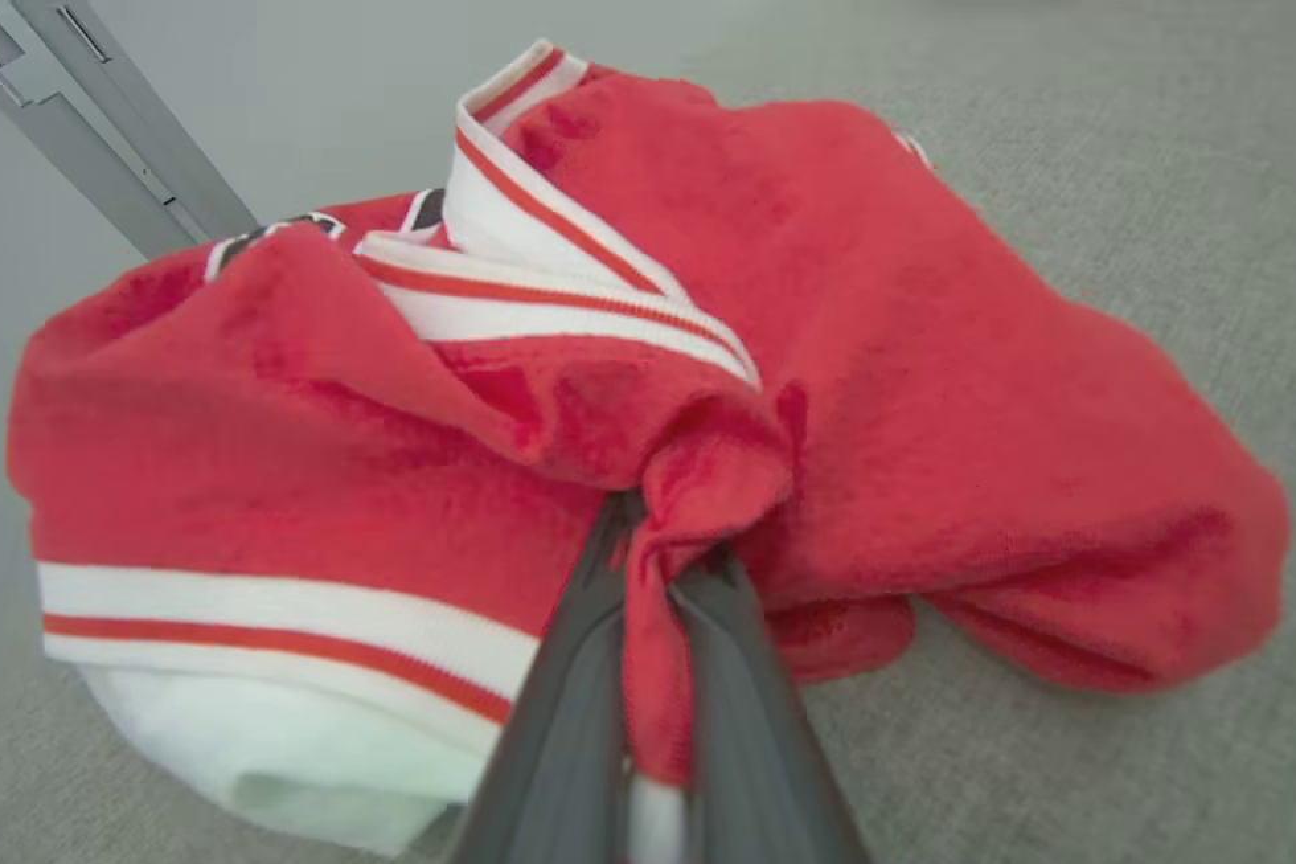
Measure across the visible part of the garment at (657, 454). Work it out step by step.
Real size: about 17.8 cm
Edges: (106, 707), (1041, 280)
Size in pixels = sqrt((1041 - 106)^2 + (707 - 280)^2) = 1028 px
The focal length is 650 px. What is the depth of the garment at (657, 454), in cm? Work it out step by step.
Distance = focal length * real size / size in pixels = 650 * 17.8 / 1028 = 11.3 cm
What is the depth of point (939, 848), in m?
0.10
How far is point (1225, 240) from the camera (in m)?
0.16
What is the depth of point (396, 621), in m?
0.10
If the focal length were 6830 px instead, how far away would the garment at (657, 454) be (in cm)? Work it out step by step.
Distance = focal length * real size / size in pixels = 6830 * 17.8 / 1028 = 118.3 cm
